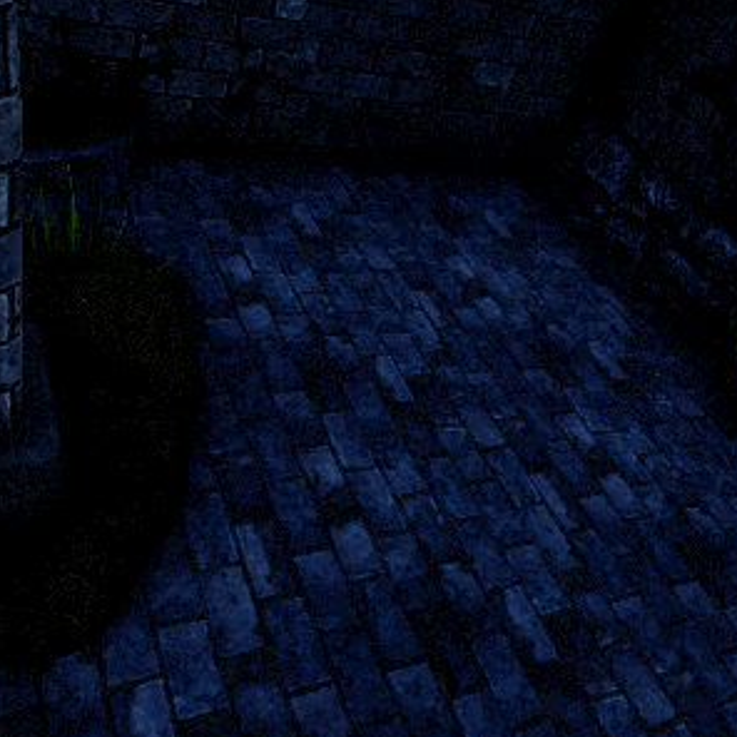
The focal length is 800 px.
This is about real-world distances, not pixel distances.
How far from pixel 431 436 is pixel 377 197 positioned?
7.55 feet

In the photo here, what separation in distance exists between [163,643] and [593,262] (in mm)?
4168

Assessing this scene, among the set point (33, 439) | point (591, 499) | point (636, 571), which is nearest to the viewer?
point (33, 439)

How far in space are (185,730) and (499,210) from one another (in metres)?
4.42

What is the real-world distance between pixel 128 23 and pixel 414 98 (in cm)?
195

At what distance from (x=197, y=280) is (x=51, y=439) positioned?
1817 mm

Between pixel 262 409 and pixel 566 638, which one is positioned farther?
pixel 262 409

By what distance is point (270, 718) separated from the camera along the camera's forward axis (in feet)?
9.05

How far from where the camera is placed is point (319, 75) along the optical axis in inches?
210

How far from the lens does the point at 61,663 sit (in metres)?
2.75

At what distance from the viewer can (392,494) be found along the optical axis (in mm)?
3638

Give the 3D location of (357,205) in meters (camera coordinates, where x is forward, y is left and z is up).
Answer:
(5.52, 0.04, 1.11)

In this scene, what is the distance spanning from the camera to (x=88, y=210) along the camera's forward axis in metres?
4.69

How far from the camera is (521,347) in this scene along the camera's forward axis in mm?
4752

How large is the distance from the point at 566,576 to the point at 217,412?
1.76m

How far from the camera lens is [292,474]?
359cm

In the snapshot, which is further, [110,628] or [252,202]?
[252,202]

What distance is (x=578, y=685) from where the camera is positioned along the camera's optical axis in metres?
3.11

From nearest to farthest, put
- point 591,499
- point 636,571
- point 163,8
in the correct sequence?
point 636,571 < point 591,499 < point 163,8

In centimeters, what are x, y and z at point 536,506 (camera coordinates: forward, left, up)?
(379, -83, -67)

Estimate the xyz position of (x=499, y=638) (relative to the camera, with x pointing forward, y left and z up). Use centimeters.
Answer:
(319, -55, -110)

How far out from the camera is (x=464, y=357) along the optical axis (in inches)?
179

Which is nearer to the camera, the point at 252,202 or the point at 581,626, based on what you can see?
the point at 581,626
